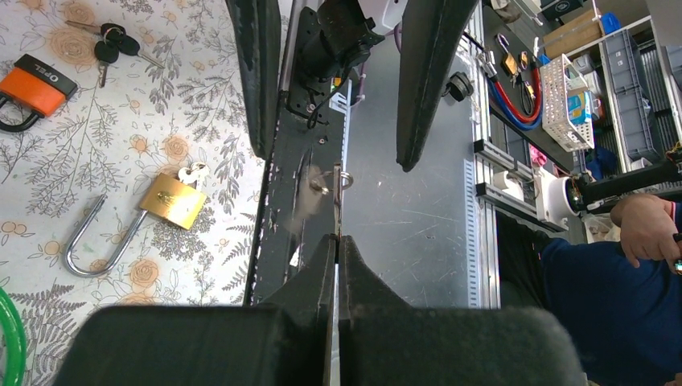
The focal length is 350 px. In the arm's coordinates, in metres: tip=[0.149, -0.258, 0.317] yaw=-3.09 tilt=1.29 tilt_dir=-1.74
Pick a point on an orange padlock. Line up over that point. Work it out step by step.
Orange padlock: pixel (36, 86)
Spot straight below the gripper: (174, 287)
Error right in the picture ≈ -0.156 m
Error up in the picture ≈ 0.174 m
Picture right, in the arm's axes = (cos(yaw), sin(yaw)) = (cos(-3.09), sin(-3.09)) = (-0.999, -0.052)
Picture up, in the arm's axes = (-sin(yaw), cos(yaw)) = (0.052, -0.999)
Move = error right * picture right + error up * picture up = -0.156 * (-0.999, -0.052) + 0.174 * (0.052, -0.999) = (0.165, -0.166) m
Goal = tip + move = (0.149, -0.258) + (0.165, -0.166) = (0.314, -0.424) m
Distance to move = sqrt(0.165^2 + (-0.166)^2) = 0.234 m
Lined up to begin with (within 0.02 m)? 0.234 >= 0.02, so no
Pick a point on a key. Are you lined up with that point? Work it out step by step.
Key: pixel (129, 46)
Spot straight below the gripper: (174, 287)
Error right in the picture ≈ -0.095 m
Error up in the picture ≈ 0.265 m
Picture right, in the arm's axes = (cos(yaw), sin(yaw)) = (cos(-3.09), sin(-3.09)) = (-0.999, -0.052)
Picture up, in the arm's axes = (-sin(yaw), cos(yaw)) = (0.052, -0.999)
Move = error right * picture right + error up * picture up = -0.095 * (-0.999, -0.052) + 0.265 * (0.052, -0.999) = (0.109, -0.260) m
Goal = tip + move = (0.149, -0.258) + (0.109, -0.260) = (0.258, -0.518) m
Distance to move = sqrt(0.109^2 + (-0.260)^2) = 0.282 m
Lined up (within 0.02 m)? 0.282 >= 0.02, so no
